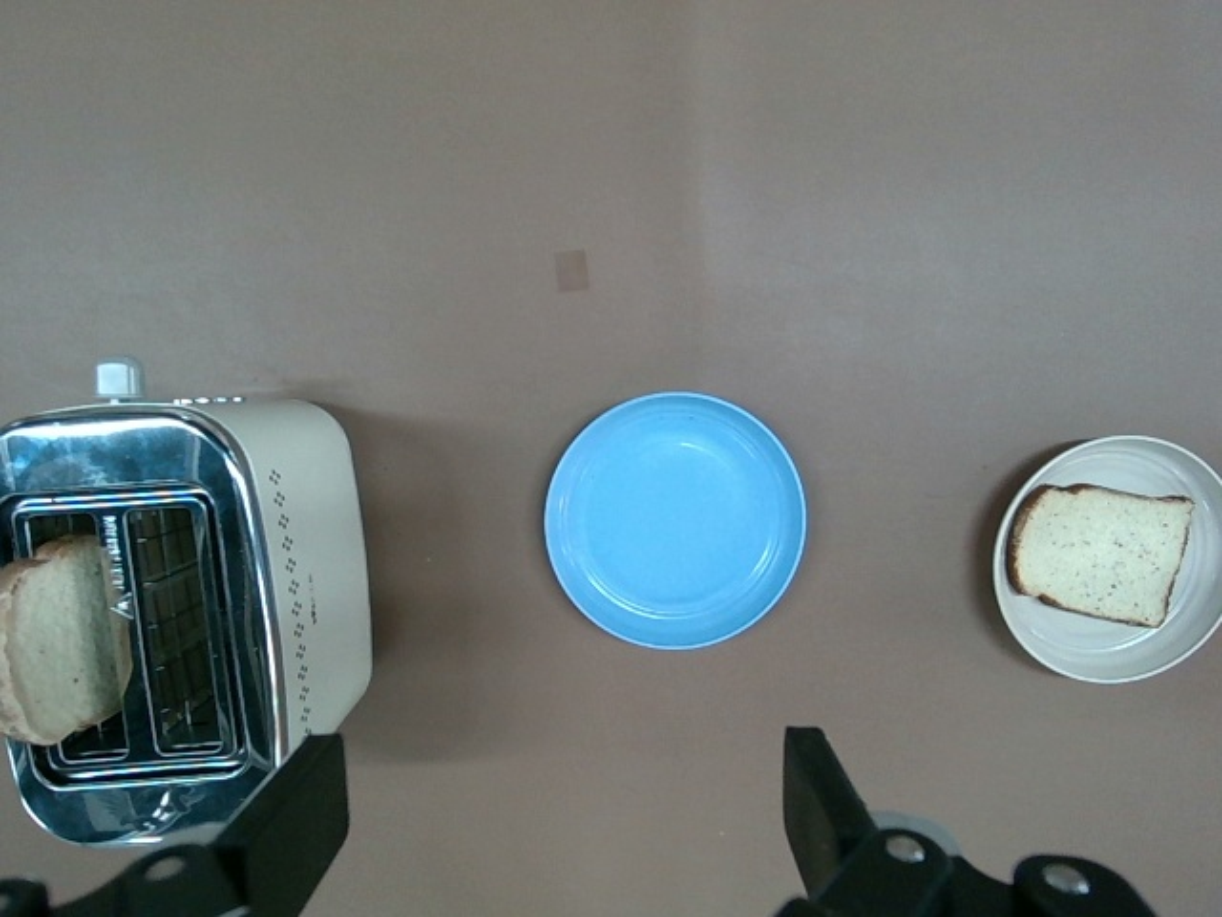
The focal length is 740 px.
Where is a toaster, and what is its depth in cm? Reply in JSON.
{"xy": [218, 505], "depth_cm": 39.5}
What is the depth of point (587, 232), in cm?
55.8
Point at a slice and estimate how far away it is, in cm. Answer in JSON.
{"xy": [65, 648], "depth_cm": 38.8}
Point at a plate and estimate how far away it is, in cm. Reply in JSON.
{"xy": [676, 505], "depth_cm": 57.8}
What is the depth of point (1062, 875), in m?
0.095
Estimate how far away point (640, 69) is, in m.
0.545
